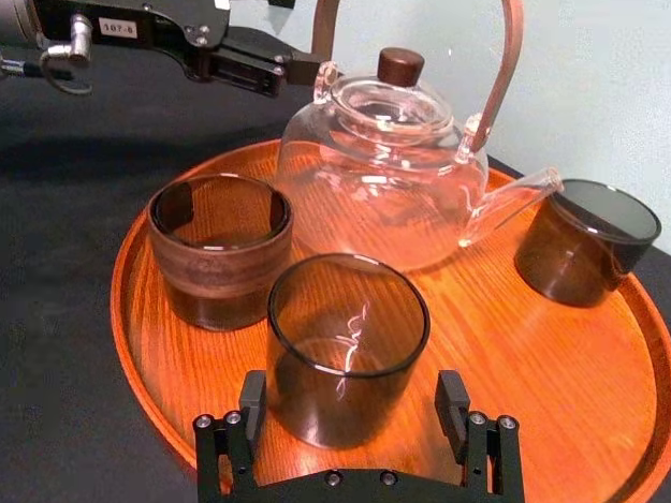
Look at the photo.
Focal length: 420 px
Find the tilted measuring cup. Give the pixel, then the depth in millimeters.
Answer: Tilted measuring cup not found.
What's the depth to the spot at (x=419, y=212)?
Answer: ~248 mm.
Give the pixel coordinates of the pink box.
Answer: Can't see any pink box.
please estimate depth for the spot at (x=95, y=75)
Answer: ~484 mm.
